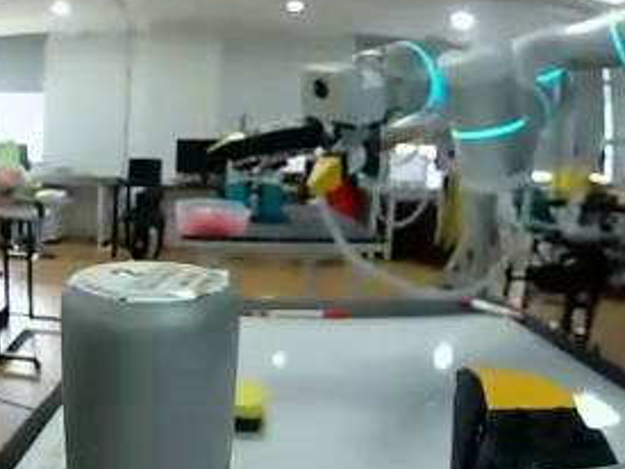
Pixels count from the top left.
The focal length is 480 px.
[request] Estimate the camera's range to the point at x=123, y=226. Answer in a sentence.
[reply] Seen from the camera, the point at x=123, y=226 lies at a depth of 4705mm.
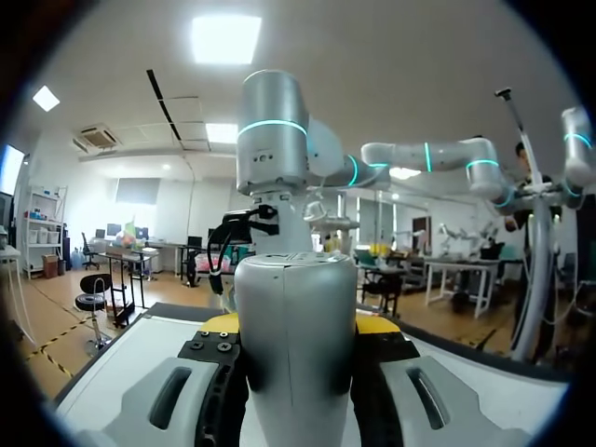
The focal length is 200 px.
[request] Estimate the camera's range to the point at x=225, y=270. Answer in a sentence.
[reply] Seen from the camera, the point at x=225, y=270 lies at a depth of 1257mm.
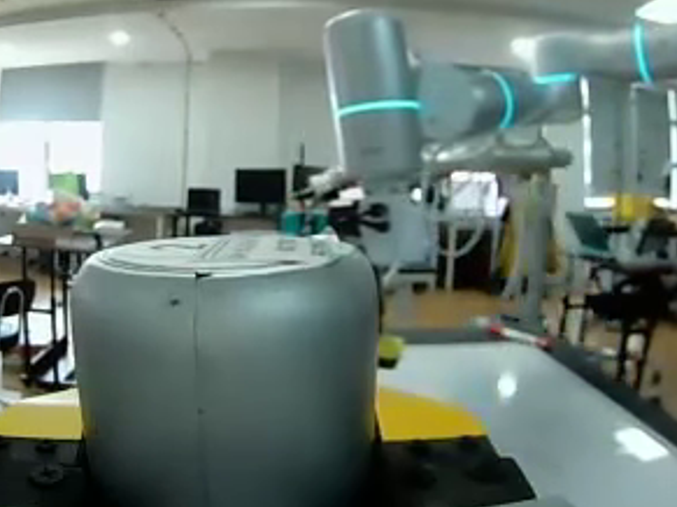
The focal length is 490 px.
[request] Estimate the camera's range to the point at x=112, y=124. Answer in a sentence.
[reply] Seen from the camera, the point at x=112, y=124 lies at a depth of 4591mm.
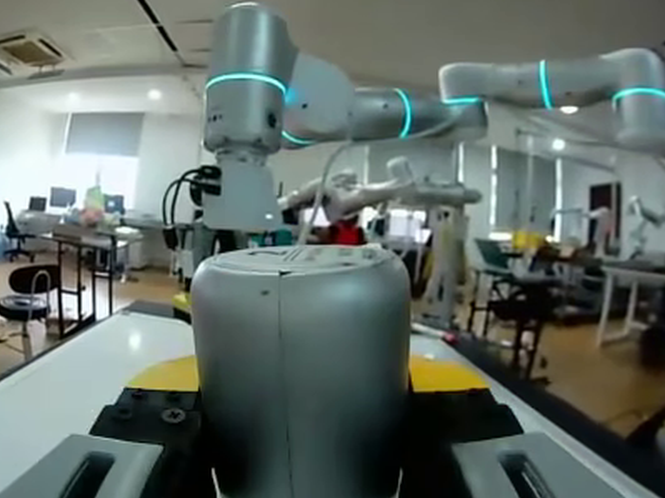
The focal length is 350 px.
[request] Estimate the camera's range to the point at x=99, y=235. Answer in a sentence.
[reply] Seen from the camera, the point at x=99, y=235 lies at a depth of 1757mm.
